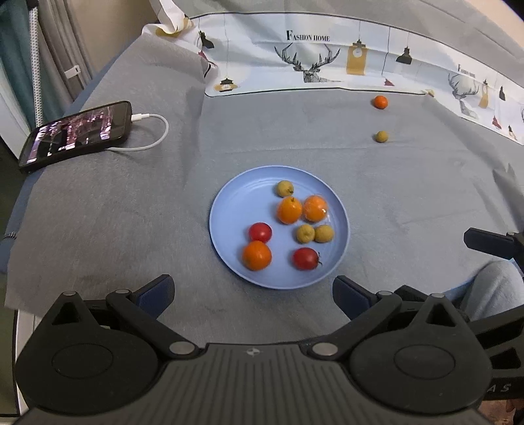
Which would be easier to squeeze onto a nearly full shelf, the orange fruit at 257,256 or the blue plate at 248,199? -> the orange fruit
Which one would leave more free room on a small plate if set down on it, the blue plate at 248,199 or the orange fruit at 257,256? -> the orange fruit
